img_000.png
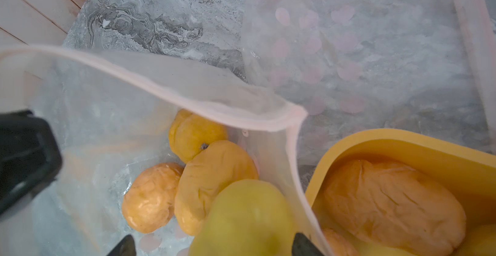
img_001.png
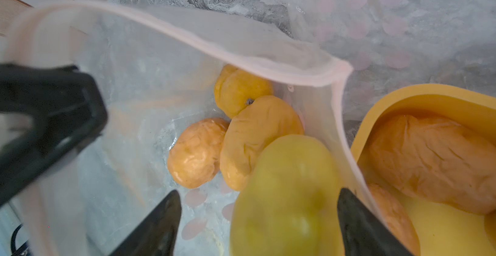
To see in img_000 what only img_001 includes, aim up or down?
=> down
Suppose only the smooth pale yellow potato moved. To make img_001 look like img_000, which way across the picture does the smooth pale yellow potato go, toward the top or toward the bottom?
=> toward the bottom
